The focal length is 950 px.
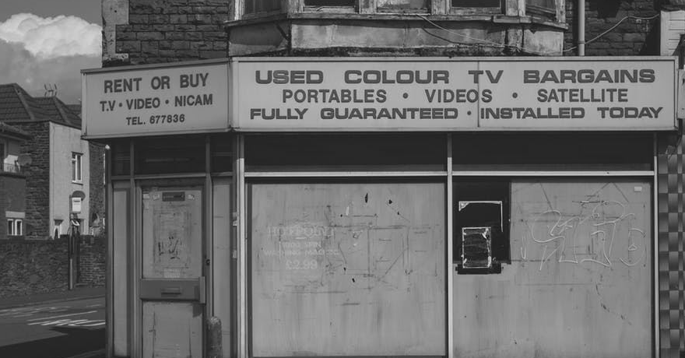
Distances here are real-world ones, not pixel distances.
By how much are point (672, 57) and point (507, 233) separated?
9.09 ft

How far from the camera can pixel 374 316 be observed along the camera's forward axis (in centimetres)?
1124

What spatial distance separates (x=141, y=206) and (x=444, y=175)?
12.2ft

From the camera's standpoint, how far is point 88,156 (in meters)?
52.7

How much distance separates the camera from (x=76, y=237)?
1509 inches

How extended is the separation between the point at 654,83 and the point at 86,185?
147 ft

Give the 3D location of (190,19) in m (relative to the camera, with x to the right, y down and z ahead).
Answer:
(-1.90, -1.99, 11.87)

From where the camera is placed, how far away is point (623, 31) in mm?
12052

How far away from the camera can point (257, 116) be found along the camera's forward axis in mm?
10979

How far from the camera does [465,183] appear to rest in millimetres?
11419

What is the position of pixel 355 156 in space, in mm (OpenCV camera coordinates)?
(151, -264, 11357)

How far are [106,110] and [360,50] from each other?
319cm

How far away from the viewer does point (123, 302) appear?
38.1 ft

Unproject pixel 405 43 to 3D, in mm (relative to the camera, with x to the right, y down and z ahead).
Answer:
(768, -1641, 11654)

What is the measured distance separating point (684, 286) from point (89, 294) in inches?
1086

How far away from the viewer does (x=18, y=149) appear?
4709 cm

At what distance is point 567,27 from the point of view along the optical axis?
39.7 feet

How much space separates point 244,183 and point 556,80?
3.84 metres
